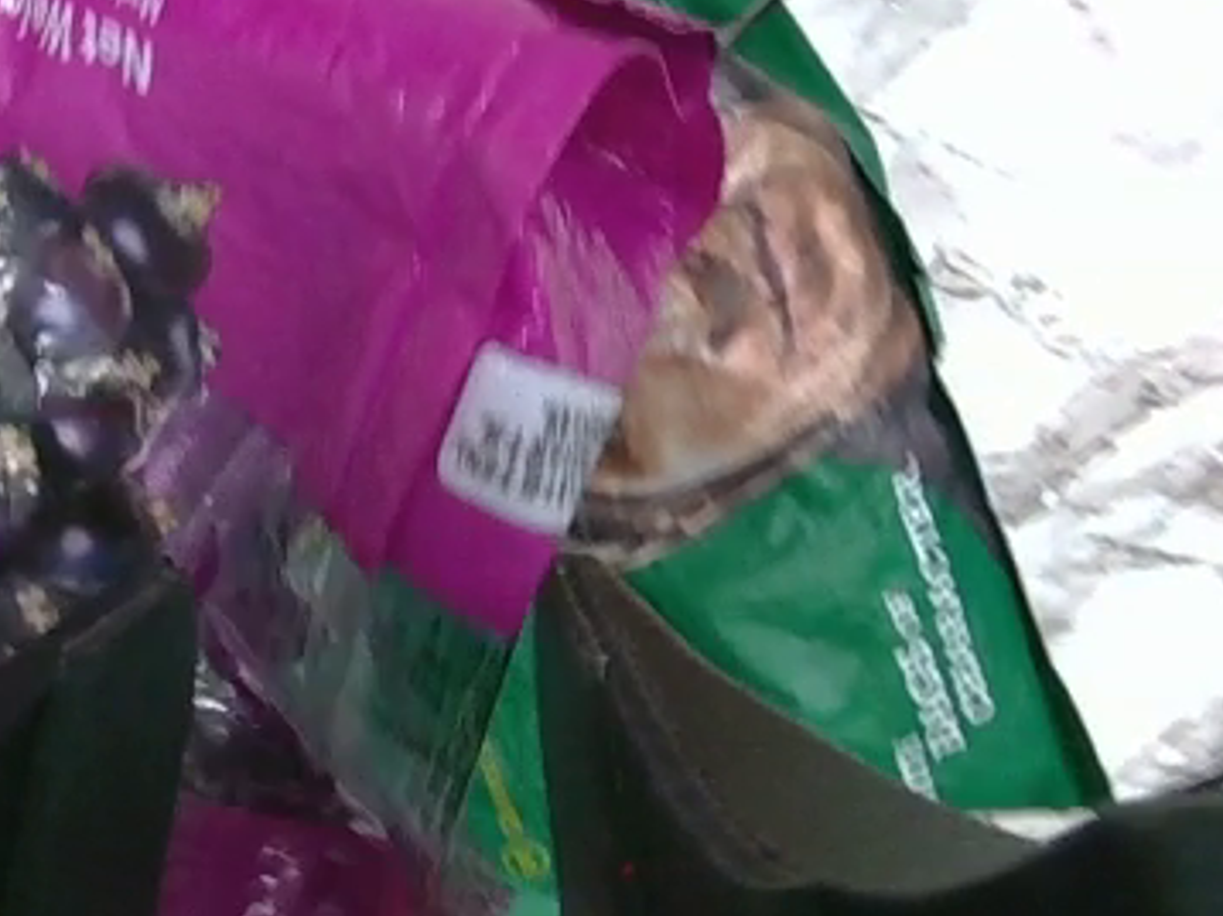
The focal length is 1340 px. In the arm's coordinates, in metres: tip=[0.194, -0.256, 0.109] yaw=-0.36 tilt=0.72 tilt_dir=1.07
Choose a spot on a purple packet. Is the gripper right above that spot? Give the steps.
Purple packet: at (8, 193)
Where the gripper would land: (360, 581)
Gap right in the picture ~ -0.035 m
Gap up in the picture ~ 0.042 m
Picture right, in the arm's axes = (cos(yaw), sin(yaw)) = (cos(-0.36), sin(-0.36)) = (0.936, -0.352)
Picture up, in the arm's axes = (-sin(yaw), cos(yaw)) = (0.352, 0.936)
Move = gap right * picture right + gap up * picture up = -0.035 * (0.936, -0.352) + 0.042 * (0.352, 0.936) = (-0.018, 0.052) m
New position = tip + move = (0.194, -0.256) + (-0.018, 0.052) = (0.176, -0.204) m
Length of the move = sqrt((-0.018)**2 + 0.052**2) = 0.055 m
Lined up (within 0.02 m)? 0.055 >= 0.02, so no
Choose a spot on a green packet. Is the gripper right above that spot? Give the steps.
Green packet: at (859, 606)
Where the gripper would land: (360, 581)
Gap right in the picture ~ 0.083 m
Gap up in the picture ~ -0.022 m
Picture right, in the arm's axes = (cos(yaw), sin(yaw)) = (cos(-0.36), sin(-0.36)) = (0.936, -0.352)
Picture up, in the arm's axes = (-sin(yaw), cos(yaw)) = (0.352, 0.936)
Move = gap right * picture right + gap up * picture up = 0.083 * (0.936, -0.352) + (-0.022) * (0.352, 0.936) = (0.070, -0.050) m
New position = tip + move = (0.194, -0.256) + (0.070, -0.050) = (0.264, -0.306) m
Length of the move = sqrt(0.070**2 + (-0.050)**2) = 0.086 m
Lined up (within 0.02 m)? 0.086 >= 0.02, so no
